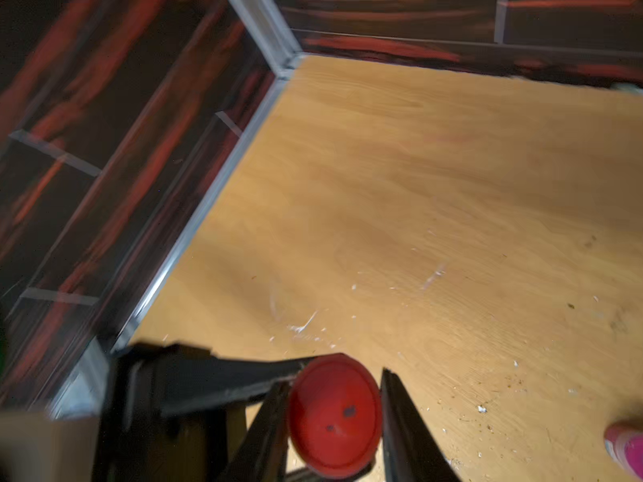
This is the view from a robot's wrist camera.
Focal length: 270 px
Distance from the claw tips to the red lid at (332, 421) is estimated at 0.4 inches.
